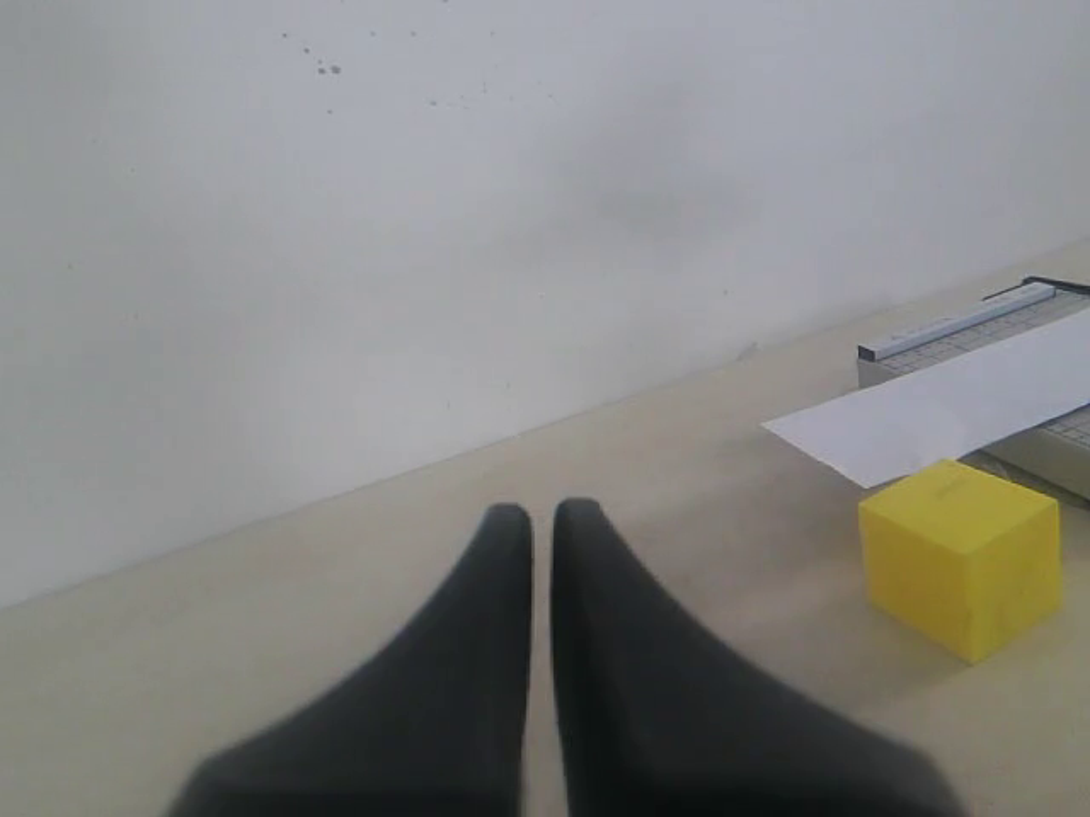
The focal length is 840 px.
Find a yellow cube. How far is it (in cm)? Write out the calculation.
Pixel: (958, 555)
Edge pixels: (960, 463), (960, 657)
Size in pixels = 657 - 463 = 194 px
Real size ~ 9.1 cm
Distance = focal length * real size / size in pixels = 840 * 9.1 / 194 = 39.4 cm
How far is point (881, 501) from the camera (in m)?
0.405
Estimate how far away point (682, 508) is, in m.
0.555
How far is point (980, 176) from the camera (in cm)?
77.4
